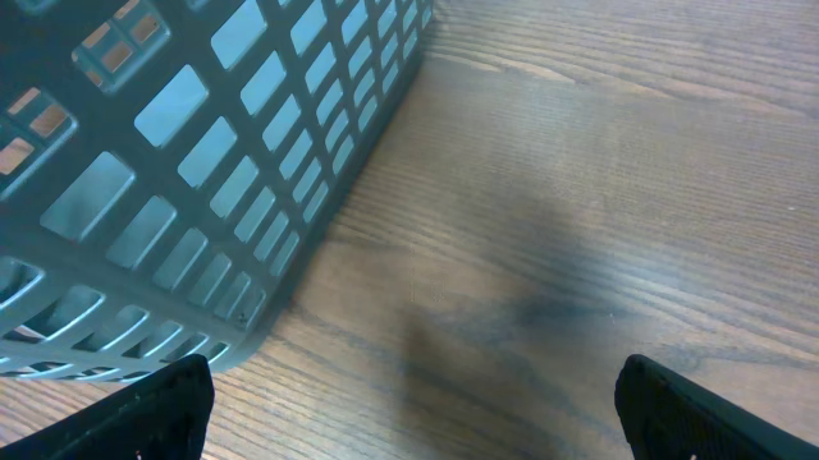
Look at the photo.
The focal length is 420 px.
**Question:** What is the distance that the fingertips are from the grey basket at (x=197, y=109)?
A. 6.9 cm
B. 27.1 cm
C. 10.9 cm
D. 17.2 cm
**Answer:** C

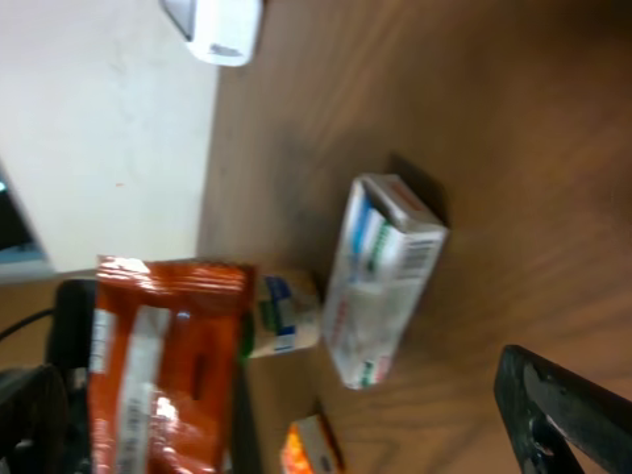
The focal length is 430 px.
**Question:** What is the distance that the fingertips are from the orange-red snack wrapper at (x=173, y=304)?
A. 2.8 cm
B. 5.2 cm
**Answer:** B

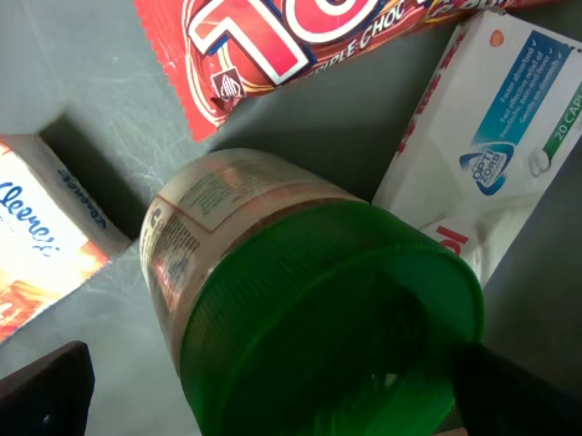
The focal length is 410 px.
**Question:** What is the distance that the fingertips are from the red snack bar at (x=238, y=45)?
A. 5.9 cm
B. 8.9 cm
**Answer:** B

